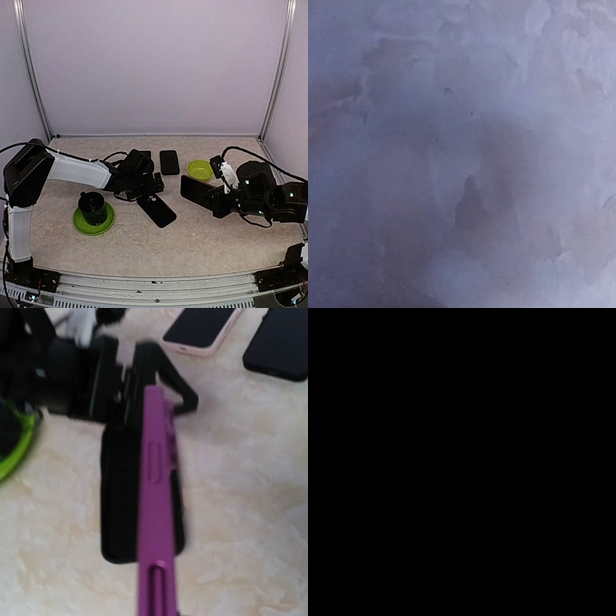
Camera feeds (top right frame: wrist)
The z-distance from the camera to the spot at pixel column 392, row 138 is 0.120 m.
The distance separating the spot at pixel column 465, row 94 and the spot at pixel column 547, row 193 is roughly 0.039 m.
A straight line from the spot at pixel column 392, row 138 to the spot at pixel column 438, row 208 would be 0.022 m long.
